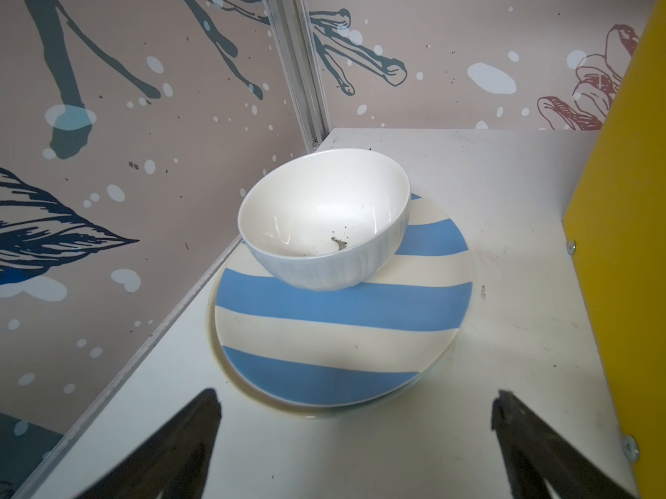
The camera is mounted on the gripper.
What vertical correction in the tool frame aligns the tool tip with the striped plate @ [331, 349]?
Down by 5.6 cm
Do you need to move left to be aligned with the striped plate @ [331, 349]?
Yes
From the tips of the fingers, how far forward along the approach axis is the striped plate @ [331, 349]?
7.5 cm
